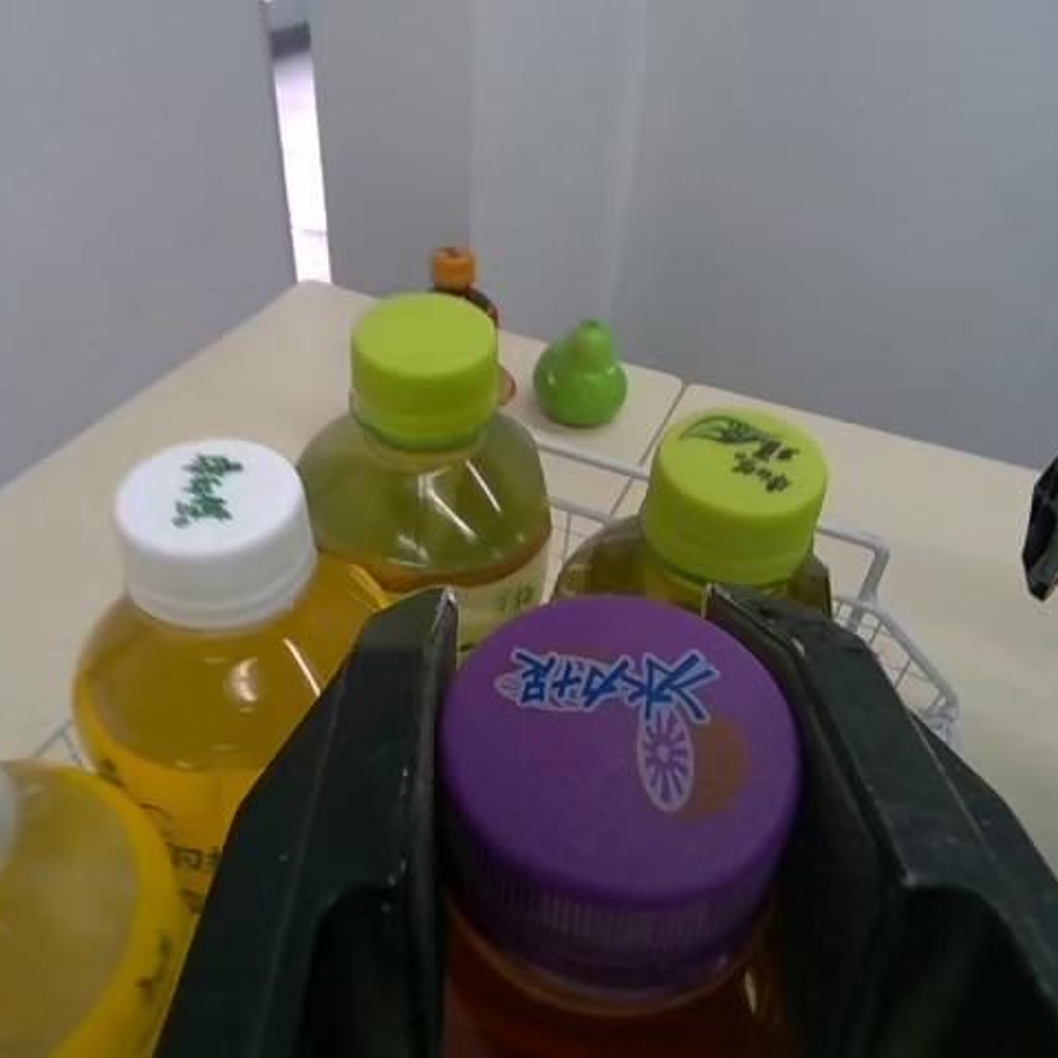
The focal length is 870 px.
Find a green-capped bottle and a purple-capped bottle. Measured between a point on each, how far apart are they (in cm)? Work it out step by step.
Green-capped bottle: pixel (737, 483), depth ≈ 12.9 cm
Purple-capped bottle: pixel (620, 743), depth ≈ 7.1 cm
Gap in the image plane ≈ 3.4 cm
Depth gap = 12.9 − 7.1 = 5.8 cm
Straight-line distance = √(gap in the image plane² + depth gap²) = √(3.4² + 5.8²) = 6.7 cm
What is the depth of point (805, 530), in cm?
13.1
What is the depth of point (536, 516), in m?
0.188
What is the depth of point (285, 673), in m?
0.144
